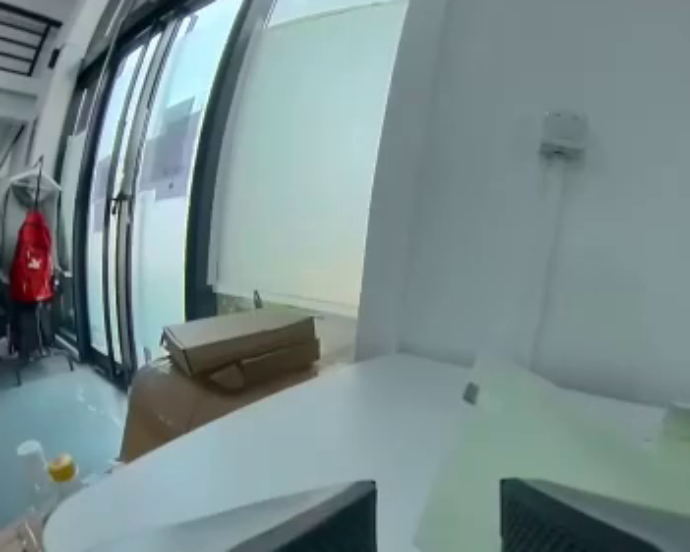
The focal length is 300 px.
Q: Give the pixel coordinates of a socket.
A: 563,132
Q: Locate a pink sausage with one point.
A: no pink sausage in view
